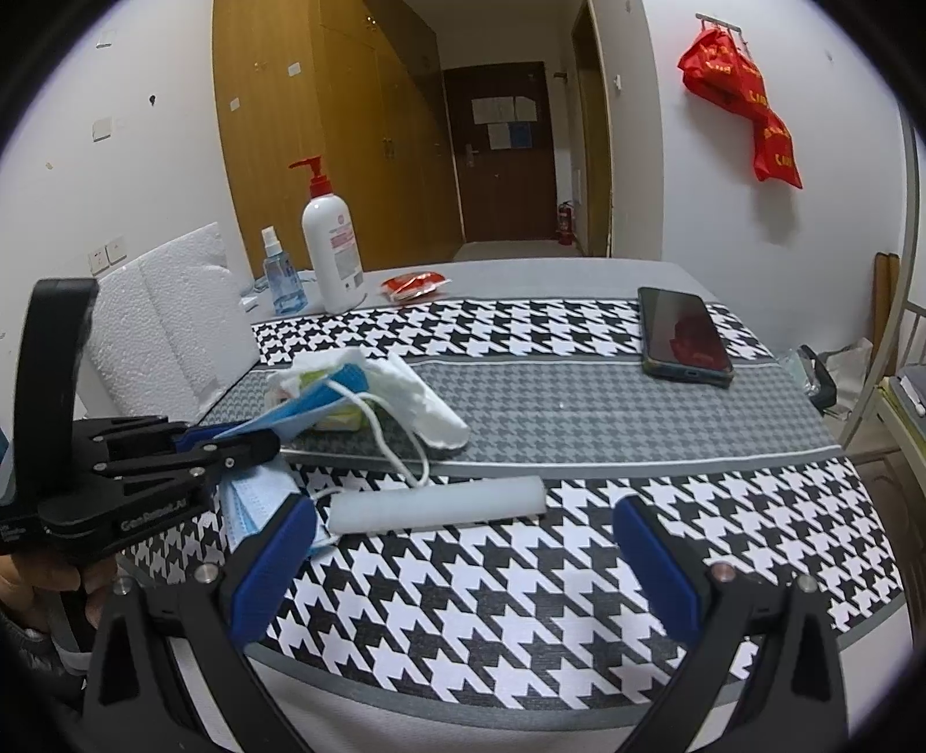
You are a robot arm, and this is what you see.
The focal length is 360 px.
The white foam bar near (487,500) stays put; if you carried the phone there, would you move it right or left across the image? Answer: left
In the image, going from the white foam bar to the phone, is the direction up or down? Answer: up
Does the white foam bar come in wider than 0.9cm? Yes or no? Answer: Yes.
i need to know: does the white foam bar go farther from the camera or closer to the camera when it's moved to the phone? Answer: farther
